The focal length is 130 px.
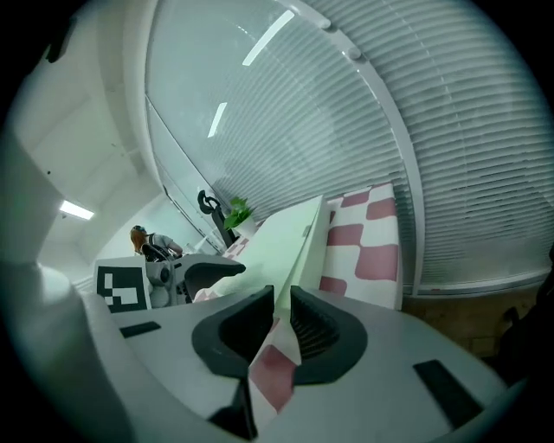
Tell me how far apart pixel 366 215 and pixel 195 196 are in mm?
1659

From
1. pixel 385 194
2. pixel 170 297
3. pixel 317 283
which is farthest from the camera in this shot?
pixel 385 194

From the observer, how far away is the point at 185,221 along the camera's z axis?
3125 mm

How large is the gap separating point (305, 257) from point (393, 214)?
0.200 metres

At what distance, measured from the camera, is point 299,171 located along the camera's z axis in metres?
0.492

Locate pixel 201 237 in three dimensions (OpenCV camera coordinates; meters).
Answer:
(-2.129, 0.486, 3.303)

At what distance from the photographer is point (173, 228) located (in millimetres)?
2912

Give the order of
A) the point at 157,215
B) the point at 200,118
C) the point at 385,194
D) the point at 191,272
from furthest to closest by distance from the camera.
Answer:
1. the point at 157,215
2. the point at 200,118
3. the point at 385,194
4. the point at 191,272

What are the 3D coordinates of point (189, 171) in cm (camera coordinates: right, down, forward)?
(-82.0, -44.5, 103.0)

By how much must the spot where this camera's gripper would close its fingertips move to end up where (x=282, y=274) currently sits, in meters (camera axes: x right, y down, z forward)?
(0.014, 0.030, 0.082)

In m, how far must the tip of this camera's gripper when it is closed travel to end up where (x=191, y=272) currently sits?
0.140

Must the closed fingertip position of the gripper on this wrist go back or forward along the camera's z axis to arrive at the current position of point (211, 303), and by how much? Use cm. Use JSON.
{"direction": "back", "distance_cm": 3.6}

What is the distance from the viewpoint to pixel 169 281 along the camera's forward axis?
133 millimetres

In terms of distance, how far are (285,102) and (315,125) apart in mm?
126

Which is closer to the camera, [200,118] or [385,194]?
[385,194]

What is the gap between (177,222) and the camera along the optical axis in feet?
9.831

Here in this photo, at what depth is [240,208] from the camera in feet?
1.947

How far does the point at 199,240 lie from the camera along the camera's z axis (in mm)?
3269

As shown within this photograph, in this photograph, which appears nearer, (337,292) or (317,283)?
(337,292)

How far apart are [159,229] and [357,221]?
406.3 centimetres

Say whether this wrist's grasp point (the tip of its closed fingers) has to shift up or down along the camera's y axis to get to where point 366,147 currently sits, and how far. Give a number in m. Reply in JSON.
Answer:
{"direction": "up", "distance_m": 0.261}

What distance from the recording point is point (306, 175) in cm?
48.3

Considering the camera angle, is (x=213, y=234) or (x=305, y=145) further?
(x=213, y=234)

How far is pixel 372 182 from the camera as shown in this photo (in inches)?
14.04

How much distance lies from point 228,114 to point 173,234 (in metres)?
3.604

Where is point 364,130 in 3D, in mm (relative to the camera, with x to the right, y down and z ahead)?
(238, -247, 278)

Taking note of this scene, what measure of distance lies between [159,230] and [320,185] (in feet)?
12.923
